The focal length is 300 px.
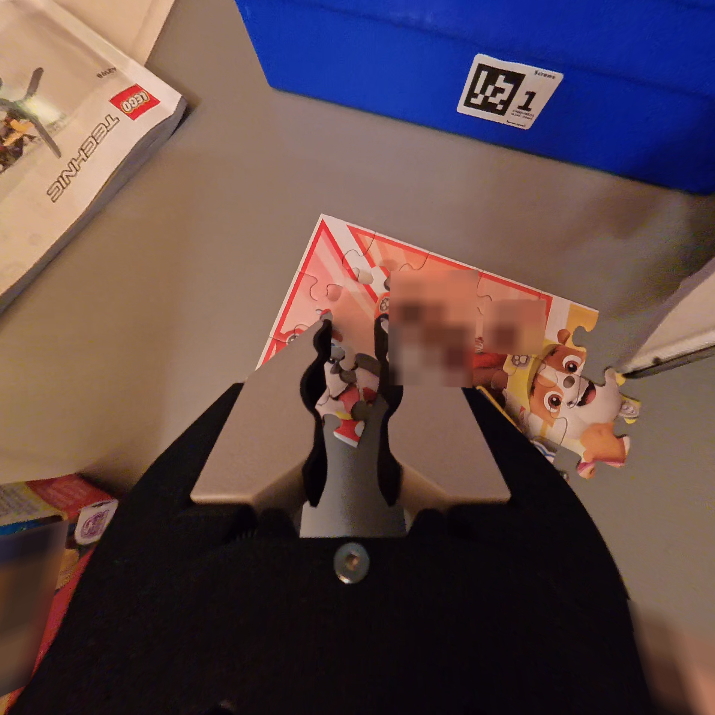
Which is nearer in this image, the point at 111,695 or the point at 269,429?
the point at 111,695

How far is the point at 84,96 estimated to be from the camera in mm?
174

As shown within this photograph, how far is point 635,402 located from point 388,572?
0.596 feet

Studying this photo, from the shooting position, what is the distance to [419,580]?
0.158 feet

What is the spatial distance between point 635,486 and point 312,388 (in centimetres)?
17.8

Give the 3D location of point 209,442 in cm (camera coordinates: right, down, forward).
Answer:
(-3.7, 2.1, 7.6)

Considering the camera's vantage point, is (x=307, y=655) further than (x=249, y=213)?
No

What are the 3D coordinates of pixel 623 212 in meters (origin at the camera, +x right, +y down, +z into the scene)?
(0.153, -0.083, 0.174)

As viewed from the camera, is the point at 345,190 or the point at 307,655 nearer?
the point at 307,655

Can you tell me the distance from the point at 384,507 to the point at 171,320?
6.08 inches

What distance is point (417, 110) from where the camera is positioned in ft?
0.562

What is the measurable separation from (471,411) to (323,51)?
190mm

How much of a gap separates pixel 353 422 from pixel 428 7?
18.3 centimetres

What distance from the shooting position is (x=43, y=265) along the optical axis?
0.173 meters

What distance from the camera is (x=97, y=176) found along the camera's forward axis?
171mm

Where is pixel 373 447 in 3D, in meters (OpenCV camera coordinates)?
(0.008, 0.048, 0.160)

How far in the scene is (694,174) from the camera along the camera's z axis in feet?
0.527

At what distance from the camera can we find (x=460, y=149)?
0.591 ft

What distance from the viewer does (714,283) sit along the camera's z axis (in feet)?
0.215

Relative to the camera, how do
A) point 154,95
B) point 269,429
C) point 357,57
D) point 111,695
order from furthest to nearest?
point 154,95
point 357,57
point 269,429
point 111,695

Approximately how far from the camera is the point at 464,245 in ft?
0.568

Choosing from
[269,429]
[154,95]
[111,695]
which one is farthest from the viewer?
[154,95]

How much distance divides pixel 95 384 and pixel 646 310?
0.306 meters
